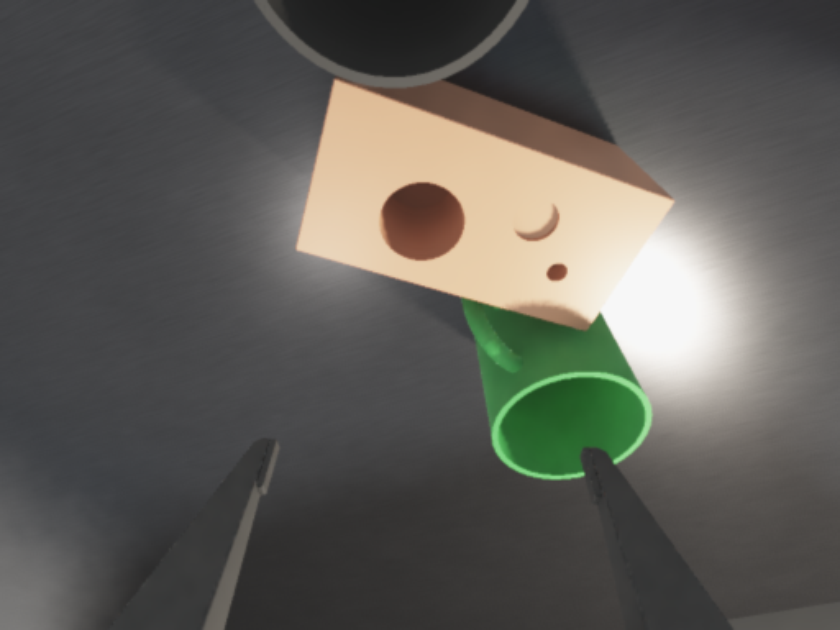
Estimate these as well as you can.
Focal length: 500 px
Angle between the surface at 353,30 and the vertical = 7°
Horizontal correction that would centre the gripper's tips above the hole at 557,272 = 6.7 cm
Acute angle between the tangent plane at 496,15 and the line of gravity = 7°
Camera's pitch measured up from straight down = 36°
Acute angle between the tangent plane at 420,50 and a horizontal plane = 83°
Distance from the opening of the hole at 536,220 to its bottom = 0.3 cm
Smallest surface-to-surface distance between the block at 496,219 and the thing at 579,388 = 0.4 cm
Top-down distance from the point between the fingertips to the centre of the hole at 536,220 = 5.3 cm
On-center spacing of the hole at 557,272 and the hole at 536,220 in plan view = 3.0 cm
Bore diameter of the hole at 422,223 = 3.8 cm
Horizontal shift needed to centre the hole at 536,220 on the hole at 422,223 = 5.1 cm
